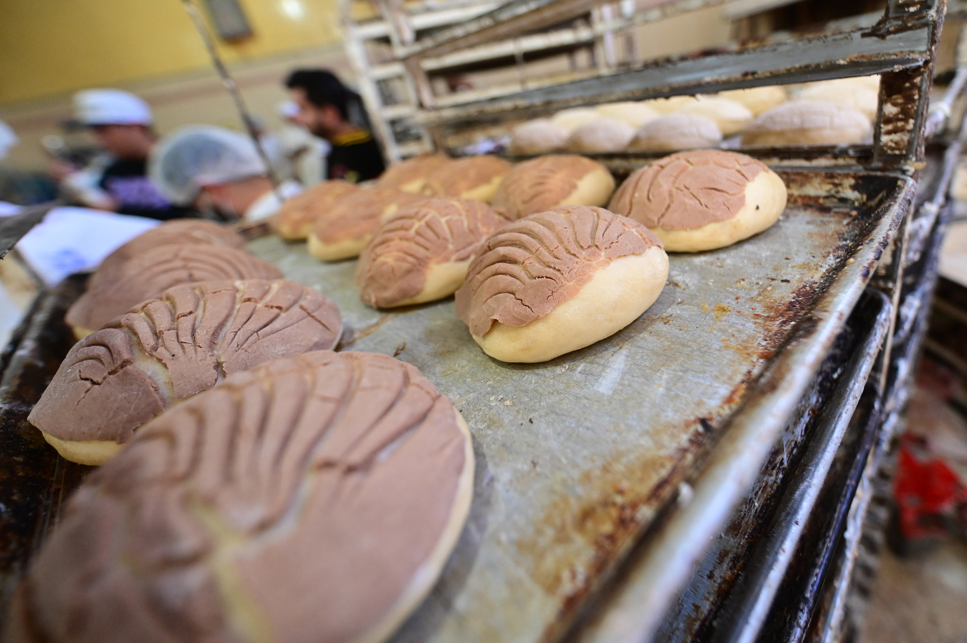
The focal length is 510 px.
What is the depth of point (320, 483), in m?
0.132
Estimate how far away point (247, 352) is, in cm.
20.5
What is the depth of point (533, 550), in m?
0.140
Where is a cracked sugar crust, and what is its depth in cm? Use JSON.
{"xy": [180, 352], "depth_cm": 19.7}
